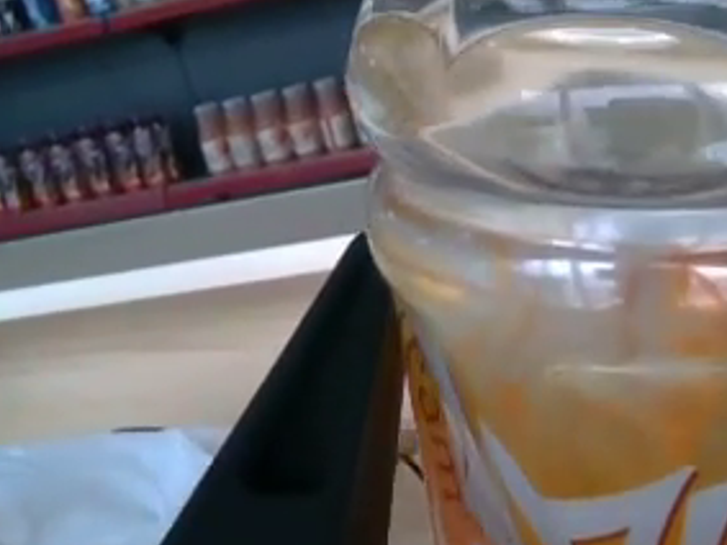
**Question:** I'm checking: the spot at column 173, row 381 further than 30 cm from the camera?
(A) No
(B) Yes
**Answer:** B

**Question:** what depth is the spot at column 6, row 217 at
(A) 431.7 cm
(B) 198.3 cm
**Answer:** B

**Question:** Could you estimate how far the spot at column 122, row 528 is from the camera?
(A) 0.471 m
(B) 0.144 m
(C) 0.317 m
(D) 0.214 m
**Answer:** A

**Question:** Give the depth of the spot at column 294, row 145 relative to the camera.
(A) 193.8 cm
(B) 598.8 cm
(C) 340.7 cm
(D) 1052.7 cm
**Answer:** A

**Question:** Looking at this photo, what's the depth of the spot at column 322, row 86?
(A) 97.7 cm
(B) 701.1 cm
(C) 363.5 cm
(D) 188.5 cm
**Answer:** D

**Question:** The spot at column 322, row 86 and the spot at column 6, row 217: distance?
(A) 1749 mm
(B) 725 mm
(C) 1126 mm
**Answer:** B

